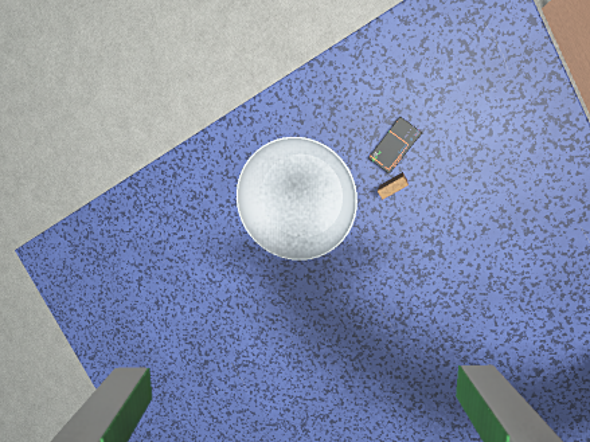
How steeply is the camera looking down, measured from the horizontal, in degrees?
Approx. 70°.
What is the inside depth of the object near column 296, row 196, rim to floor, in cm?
Approx. 2.9 cm.
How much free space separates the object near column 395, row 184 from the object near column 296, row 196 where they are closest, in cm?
Approx. 2.2 cm.
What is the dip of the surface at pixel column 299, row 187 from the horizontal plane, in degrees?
Approx. 0°.
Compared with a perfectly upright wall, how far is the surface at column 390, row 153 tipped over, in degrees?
Approx. 90°.
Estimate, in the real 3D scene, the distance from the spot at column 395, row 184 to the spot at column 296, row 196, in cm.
Approx. 12.1 cm.
